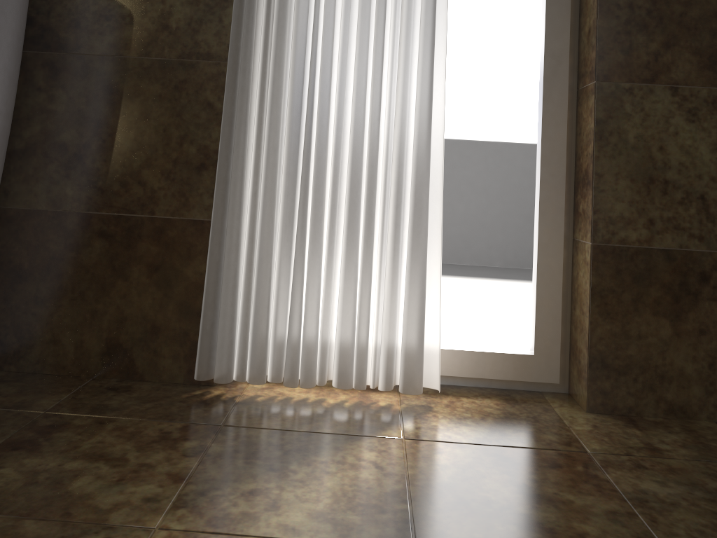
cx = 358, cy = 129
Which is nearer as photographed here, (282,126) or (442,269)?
(282,126)

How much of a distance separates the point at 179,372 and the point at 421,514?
2.19 feet

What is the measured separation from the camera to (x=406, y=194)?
1331 millimetres

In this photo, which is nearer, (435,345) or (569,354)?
(435,345)

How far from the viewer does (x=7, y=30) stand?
46.5 inches

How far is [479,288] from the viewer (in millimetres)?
2956

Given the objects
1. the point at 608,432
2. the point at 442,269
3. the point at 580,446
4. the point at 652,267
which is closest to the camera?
the point at 580,446

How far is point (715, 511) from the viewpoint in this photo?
35.7 inches

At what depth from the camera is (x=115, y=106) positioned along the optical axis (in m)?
1.37

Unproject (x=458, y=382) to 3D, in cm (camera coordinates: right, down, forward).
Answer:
(24, 59, 142)

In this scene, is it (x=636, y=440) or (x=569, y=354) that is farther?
(x=569, y=354)

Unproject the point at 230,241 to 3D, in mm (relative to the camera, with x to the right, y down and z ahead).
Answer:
(-270, 235, 1277)

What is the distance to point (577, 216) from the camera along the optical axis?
141cm

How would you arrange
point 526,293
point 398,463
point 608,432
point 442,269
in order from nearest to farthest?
point 398,463
point 608,432
point 526,293
point 442,269

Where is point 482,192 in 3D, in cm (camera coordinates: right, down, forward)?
(79, 40, 388)

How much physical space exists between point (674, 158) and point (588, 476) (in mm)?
683

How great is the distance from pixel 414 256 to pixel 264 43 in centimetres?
56

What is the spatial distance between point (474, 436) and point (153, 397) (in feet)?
2.10

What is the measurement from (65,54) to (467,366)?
1171mm

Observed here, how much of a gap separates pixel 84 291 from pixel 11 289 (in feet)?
0.54

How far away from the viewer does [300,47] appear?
4.34 ft

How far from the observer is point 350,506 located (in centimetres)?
86

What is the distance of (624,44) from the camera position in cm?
135
